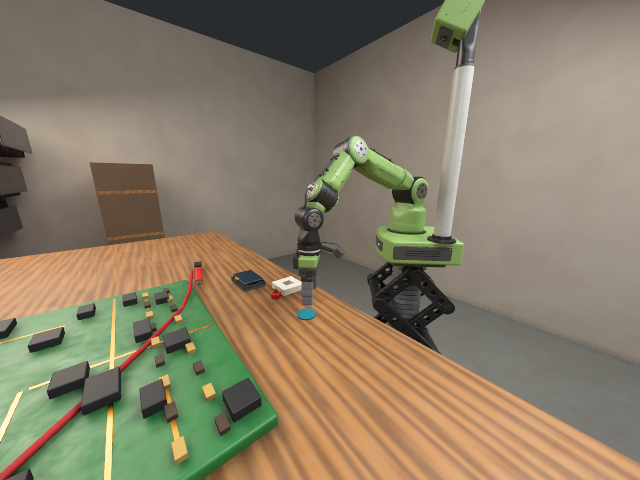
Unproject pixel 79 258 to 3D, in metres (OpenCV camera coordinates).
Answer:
(-1.267, 0.097, 1.253)

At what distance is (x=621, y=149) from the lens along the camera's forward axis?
1.442 metres

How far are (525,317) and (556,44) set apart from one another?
196.5cm

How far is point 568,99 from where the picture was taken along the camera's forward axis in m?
1.575

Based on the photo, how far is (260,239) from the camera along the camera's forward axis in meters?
3.354

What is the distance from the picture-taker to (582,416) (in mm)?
1188

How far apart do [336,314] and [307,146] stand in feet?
10.671

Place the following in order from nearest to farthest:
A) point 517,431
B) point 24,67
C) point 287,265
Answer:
point 517,431 < point 24,67 < point 287,265

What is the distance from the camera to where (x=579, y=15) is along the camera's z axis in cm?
148.5

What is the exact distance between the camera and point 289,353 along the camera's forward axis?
0.575 metres

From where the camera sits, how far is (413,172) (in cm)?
247.9

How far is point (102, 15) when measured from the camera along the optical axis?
79.31 inches

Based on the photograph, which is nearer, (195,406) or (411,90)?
(195,406)

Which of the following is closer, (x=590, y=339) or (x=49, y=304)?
(x=49, y=304)

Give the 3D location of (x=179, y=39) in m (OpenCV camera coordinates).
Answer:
(-1.399, -1.996, 2.366)

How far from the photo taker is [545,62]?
1.629m

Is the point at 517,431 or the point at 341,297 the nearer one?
the point at 517,431

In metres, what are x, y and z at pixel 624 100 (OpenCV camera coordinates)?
(1.801, -0.825, 1.406)

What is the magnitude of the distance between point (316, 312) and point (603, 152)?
2.095 m

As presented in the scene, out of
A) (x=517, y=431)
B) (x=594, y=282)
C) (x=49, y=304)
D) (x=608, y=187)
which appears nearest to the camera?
(x=517, y=431)

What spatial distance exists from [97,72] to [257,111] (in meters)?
1.479

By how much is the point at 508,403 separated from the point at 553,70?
222.5cm

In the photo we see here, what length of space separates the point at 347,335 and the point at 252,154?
291.9cm
